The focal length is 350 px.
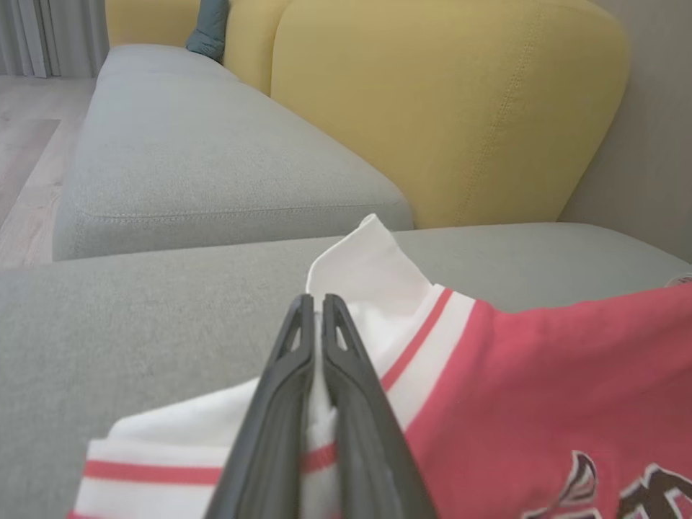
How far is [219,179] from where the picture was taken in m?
0.51

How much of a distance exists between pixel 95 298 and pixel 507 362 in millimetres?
263

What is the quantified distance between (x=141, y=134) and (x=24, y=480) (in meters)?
0.60

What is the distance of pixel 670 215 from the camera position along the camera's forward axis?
25.09 inches

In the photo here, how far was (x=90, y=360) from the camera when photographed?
0.19 metres

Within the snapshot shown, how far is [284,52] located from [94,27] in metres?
2.53

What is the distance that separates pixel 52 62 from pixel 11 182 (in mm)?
2321

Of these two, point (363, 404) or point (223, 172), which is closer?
point (363, 404)

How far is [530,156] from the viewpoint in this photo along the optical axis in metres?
0.62

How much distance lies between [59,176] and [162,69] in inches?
22.02

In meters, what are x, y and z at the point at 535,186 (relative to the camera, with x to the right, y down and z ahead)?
(0.342, -0.132, 0.665)

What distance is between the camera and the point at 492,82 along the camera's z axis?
0.56 meters

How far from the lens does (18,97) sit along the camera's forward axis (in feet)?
6.53

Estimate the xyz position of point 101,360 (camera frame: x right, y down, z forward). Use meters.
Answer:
(-0.143, 0.059, 0.190)

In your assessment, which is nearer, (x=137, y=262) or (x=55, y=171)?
(x=137, y=262)

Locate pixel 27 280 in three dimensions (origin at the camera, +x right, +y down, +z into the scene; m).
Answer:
(-0.243, 0.016, 0.243)

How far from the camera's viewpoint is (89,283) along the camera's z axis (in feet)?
0.82

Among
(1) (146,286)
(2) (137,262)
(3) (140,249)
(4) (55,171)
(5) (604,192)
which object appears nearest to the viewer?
(1) (146,286)

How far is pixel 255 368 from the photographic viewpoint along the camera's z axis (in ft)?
0.67

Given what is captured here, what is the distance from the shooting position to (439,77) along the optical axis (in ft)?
2.10

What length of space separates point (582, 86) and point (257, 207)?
1.782 feet

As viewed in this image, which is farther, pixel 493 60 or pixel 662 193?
pixel 662 193

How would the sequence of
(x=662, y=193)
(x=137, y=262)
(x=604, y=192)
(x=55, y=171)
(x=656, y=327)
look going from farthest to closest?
(x=55, y=171) > (x=604, y=192) > (x=662, y=193) > (x=137, y=262) > (x=656, y=327)
